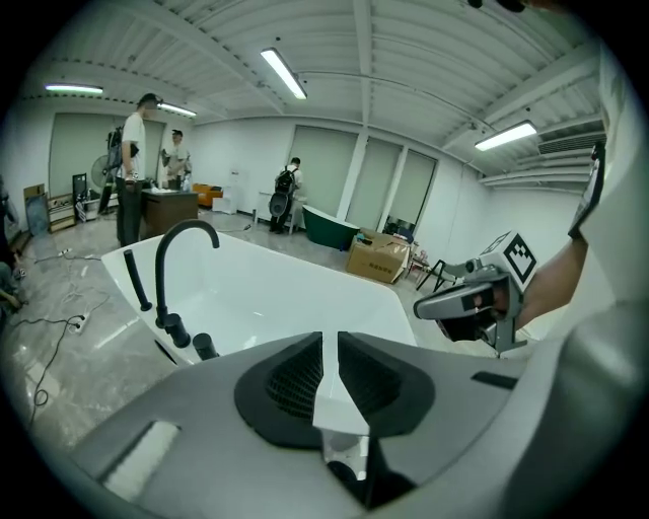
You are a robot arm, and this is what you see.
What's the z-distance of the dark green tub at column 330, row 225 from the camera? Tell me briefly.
I'd estimate 2.99m.
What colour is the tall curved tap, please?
The tall curved tap is black.
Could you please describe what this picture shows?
A fisheye view from a gripper shows a bright room with bathtubs, a cardboard box, several people and another hand-held device with a black-and-white marker.
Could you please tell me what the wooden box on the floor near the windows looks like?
It's actually a cardboard box, and it's brown.
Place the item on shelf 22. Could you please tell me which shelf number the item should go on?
Shelf 22.
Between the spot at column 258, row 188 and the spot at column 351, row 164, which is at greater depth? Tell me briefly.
I'd go with the spot at column 258, row 188.
